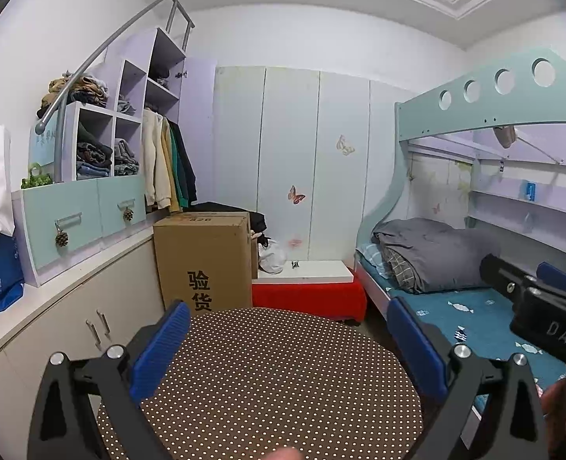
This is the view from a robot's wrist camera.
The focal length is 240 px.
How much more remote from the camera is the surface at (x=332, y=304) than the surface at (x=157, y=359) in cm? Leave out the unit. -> 145
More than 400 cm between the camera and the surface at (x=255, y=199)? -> No
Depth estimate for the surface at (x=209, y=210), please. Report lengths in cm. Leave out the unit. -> 148
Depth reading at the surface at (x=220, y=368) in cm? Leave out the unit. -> 39
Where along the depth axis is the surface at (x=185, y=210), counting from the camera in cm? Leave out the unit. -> 138
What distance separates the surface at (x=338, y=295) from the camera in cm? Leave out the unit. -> 151
